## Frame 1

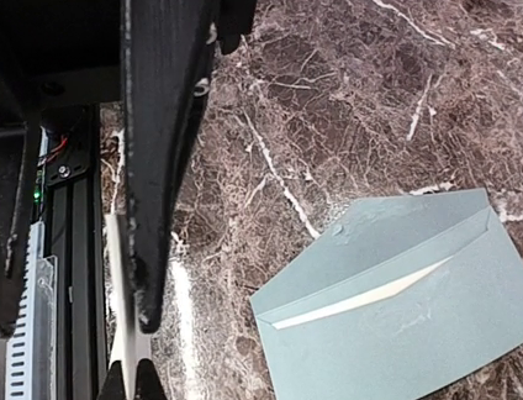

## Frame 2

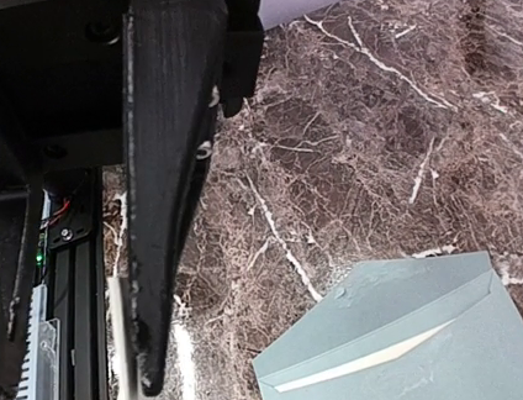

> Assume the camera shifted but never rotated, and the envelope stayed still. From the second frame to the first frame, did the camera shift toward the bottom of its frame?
yes
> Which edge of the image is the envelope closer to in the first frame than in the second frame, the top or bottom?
top
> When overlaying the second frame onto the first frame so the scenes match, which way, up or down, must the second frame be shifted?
up
